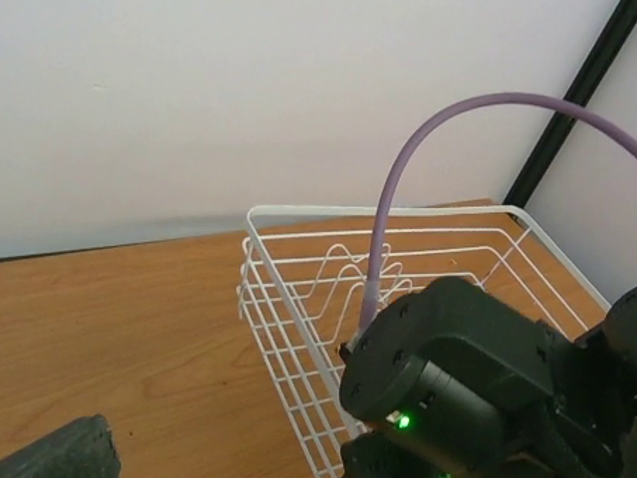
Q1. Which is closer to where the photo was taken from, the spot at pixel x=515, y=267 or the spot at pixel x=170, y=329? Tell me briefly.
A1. The spot at pixel x=170, y=329, I think.

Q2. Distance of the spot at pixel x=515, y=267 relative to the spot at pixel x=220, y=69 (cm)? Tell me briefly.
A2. Best guess: 53.3 cm.

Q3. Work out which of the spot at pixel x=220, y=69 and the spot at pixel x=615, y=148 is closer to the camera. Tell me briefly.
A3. It looks like the spot at pixel x=220, y=69 is nearer.

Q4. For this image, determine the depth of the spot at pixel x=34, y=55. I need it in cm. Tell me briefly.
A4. It's roughly 49.2 cm from the lens.

